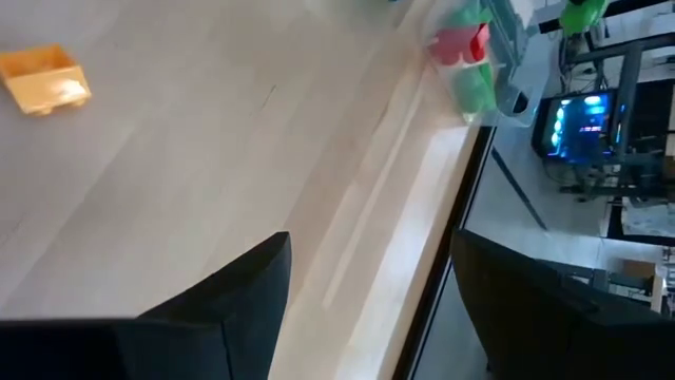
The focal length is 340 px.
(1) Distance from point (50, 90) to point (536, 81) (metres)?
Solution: 0.60
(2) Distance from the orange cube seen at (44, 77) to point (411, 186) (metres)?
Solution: 0.36
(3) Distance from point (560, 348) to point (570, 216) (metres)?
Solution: 4.31
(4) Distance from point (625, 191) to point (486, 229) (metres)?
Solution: 1.66
